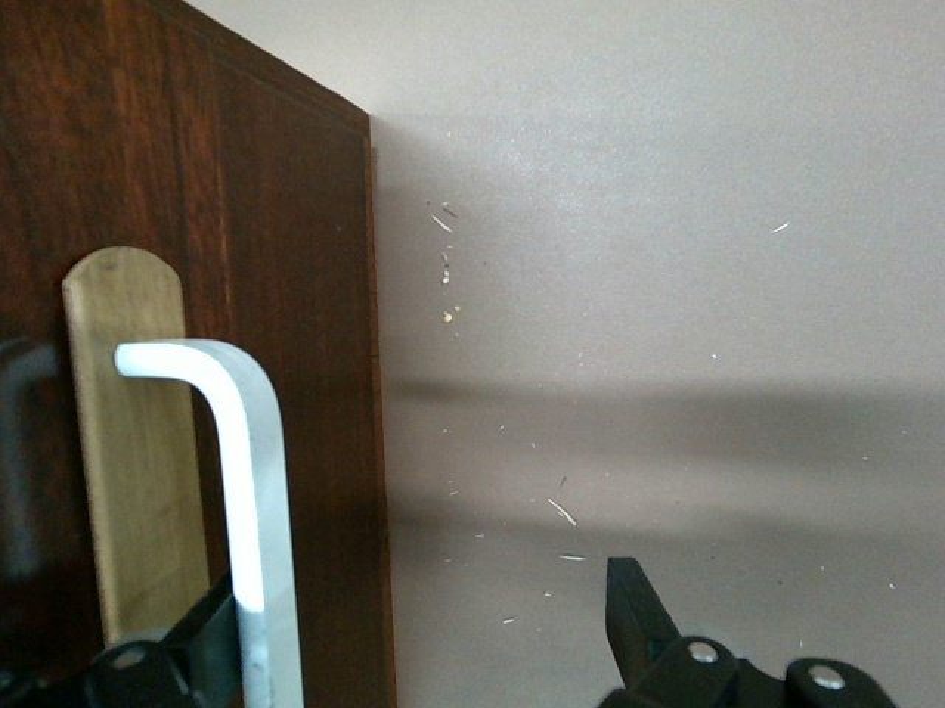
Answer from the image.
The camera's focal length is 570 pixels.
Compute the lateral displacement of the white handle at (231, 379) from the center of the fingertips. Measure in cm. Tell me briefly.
Measured left/right from the fingertips, the white handle at (231, 379) sits 4.0 centimetres to the left.
